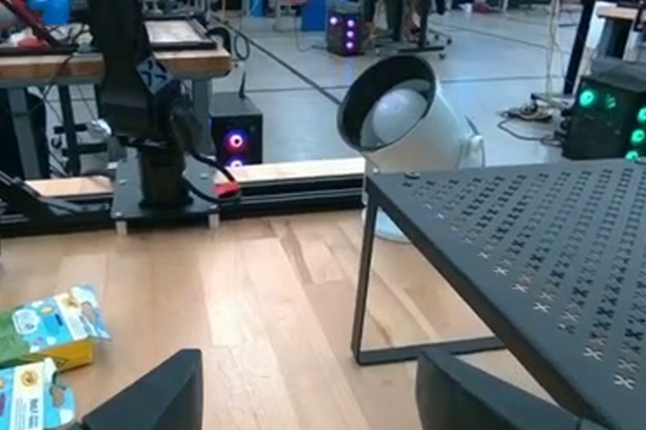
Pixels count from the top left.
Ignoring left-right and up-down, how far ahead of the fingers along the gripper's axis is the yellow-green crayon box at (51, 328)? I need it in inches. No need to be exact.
About 12 in.
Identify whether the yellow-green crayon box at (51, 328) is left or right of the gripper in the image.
Left.
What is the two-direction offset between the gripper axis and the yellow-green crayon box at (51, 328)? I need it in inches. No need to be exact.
Left 7 in / down 5 in.
